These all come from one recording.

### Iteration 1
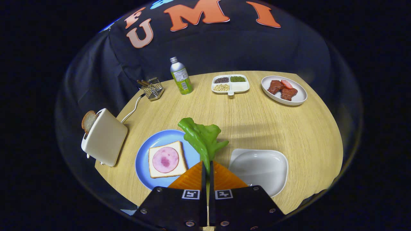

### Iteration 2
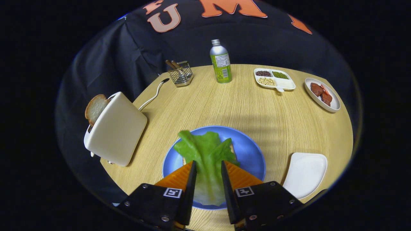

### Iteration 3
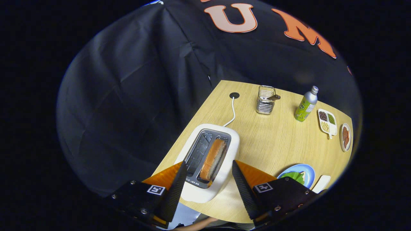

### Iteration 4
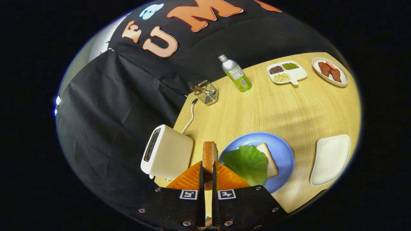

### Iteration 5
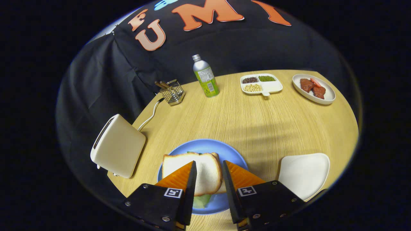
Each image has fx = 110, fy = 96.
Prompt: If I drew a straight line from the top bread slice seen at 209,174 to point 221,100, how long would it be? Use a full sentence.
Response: Measured point to point, the top bread slice seen at 209,174 and point 221,100 are 30.7 centimeters apart.

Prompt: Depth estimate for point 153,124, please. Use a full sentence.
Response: The estimated depth of point 153,124 from the camera is 45.5 centimeters.

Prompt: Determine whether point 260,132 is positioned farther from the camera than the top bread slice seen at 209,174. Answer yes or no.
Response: yes

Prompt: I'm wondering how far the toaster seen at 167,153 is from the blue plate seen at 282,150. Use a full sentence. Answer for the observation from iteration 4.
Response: The toaster seen at 167,153 lies at a distance from the blue plate seen at 282,150 of about 34.7 centimeters.

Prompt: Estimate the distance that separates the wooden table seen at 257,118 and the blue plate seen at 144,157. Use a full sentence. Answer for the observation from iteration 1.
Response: The estimated distance from the blue plate seen at 144,157 to the wooden table seen at 257,118 is 36.8 centimeters.

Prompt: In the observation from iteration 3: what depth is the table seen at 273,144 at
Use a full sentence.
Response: From the lens, the table seen at 273,144 is about 34.3 centimeters away.

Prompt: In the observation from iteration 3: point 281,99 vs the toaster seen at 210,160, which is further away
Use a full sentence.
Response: Between the toaster seen at 210,160 and point 281,99, the one that lies farther from the camera is point 281,99.

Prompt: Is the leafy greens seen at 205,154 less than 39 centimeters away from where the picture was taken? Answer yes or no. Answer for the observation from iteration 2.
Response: yes

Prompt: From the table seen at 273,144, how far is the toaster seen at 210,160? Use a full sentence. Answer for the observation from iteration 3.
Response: A string stretched from the table seen at 273,144 to the toaster seen at 210,160 would measure 28.7 centimeters.

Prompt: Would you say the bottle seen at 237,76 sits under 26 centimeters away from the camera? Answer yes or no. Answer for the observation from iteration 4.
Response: no

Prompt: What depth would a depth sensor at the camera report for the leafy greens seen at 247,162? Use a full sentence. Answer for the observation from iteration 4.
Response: The distance between the lens and the leafy greens seen at 247,162 is 22.3 centimeters.

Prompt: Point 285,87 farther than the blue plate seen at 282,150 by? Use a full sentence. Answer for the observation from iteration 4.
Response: Along the optical axis, point 285,87 is offset behind the blue plate seen at 282,150 by 10.0 centimeters.

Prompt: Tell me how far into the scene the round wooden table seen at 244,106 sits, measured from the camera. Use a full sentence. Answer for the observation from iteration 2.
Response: Measured from the camera, the round wooden table seen at 244,106 is 29.9 centimeters away.

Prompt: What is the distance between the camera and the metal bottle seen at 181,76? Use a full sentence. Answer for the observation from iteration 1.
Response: The picture puts the metal bottle seen at 181,76 at a depth of 39.5 centimeters.

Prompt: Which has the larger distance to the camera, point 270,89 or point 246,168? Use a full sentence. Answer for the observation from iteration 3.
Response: Checking point 270,89 against point 246,168, the farther from the camera turns out to be point 270,89.

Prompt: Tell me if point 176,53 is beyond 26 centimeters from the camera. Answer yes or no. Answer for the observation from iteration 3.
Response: yes

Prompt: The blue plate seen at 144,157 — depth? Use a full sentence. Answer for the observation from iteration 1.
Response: The blue plate seen at 144,157 is at a depth of 25.8 centimeters.

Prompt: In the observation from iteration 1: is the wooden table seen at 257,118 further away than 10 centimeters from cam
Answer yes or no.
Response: yes

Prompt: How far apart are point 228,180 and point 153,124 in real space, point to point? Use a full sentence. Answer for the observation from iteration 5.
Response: The vector from point 228,180 to point 153,124 has a length of 46.4 centimeters.

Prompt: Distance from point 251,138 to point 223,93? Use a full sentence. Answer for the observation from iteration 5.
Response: The distance of point 223,93 from point 251,138 is about 25.8 centimeters.

